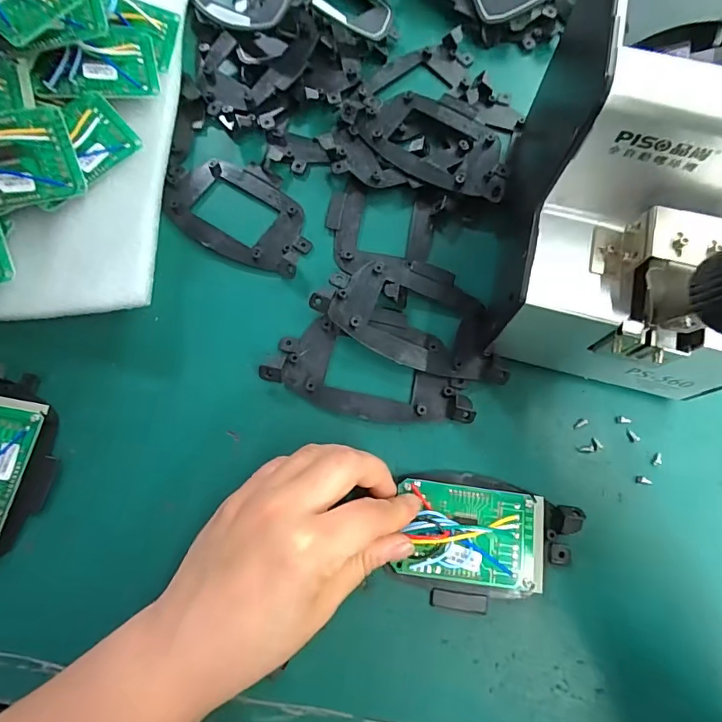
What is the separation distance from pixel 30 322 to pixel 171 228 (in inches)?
4.01

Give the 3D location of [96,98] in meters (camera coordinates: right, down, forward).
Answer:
(-0.173, -0.171, 0.302)

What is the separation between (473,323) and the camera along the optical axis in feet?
0.96

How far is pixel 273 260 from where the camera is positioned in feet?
1.00

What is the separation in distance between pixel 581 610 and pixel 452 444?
110 millimetres

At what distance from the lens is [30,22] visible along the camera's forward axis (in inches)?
10.40

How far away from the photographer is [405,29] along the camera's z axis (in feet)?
1.23

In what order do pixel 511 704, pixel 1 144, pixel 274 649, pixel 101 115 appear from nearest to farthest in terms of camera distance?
pixel 274 649 → pixel 511 704 → pixel 1 144 → pixel 101 115

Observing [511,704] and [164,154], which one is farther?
[164,154]

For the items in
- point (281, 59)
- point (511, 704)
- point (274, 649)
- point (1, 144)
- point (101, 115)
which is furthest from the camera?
point (281, 59)

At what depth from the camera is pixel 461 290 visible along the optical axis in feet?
0.99

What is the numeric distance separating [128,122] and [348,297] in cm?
18.7

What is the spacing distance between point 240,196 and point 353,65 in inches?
5.51

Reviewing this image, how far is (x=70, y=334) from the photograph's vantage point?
275 millimetres

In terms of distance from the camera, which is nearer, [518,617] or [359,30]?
[518,617]

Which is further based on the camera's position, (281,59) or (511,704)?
(281,59)

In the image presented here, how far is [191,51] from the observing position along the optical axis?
0.36 metres

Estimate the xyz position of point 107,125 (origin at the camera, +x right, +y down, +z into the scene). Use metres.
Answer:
(-0.165, -0.154, 0.301)

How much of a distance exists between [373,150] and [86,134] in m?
0.19

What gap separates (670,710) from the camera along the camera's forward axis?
23.6 centimetres

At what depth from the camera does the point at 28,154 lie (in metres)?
0.27

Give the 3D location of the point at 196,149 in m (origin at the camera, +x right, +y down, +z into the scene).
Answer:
(-0.120, -0.153, 0.335)

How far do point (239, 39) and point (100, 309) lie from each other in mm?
235
